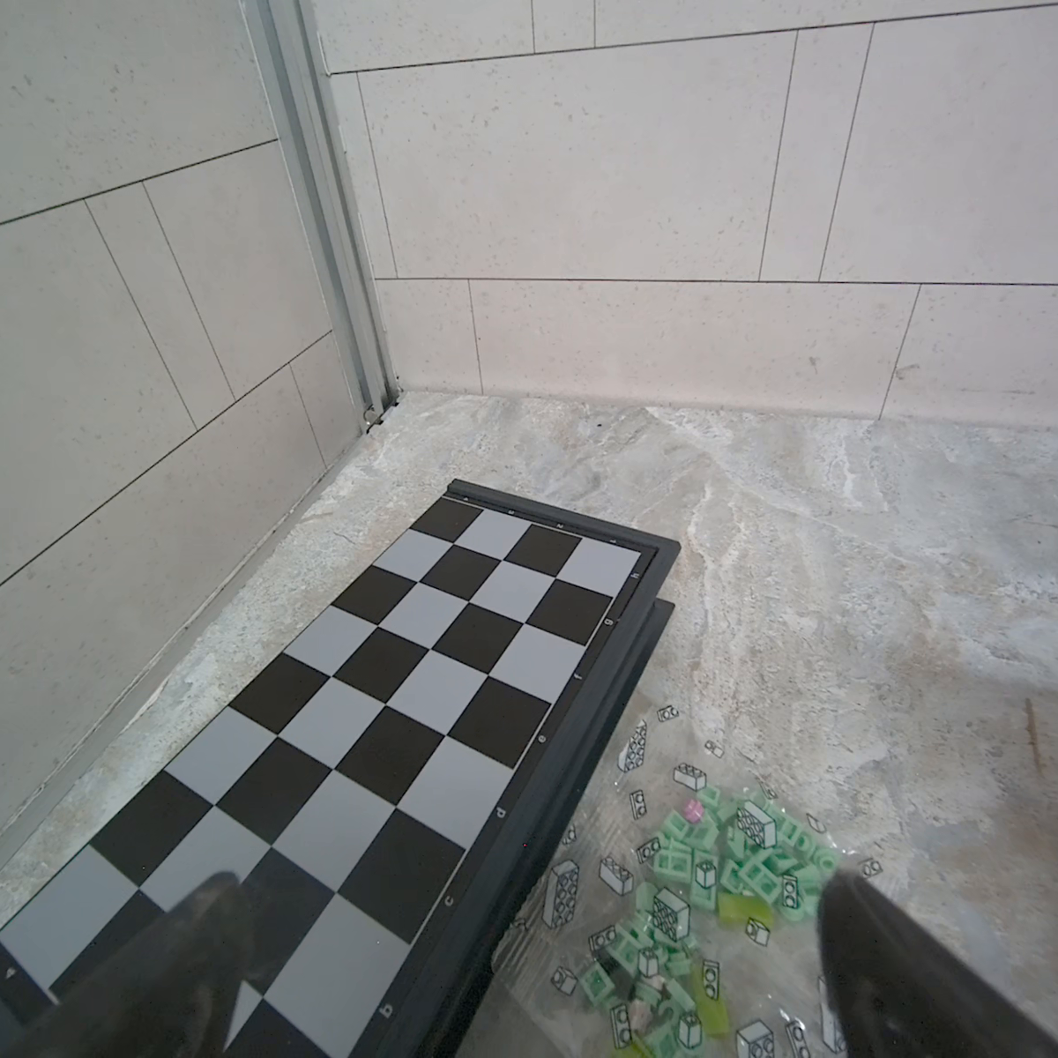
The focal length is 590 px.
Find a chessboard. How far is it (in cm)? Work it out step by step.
Location: (373, 733)
Opposite edges: (235, 696), (487, 955)
Size in the image = √((487 − 235)² + (955 − 696)²) = 361 px
Physical size ≈ 12.7 cm
Depth = focal length × physical size ÷ size in the image = 590 × 12.7 ÷ 361 = 20.8 cm
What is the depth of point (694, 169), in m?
0.373
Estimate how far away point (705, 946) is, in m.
0.183
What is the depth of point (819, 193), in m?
0.361
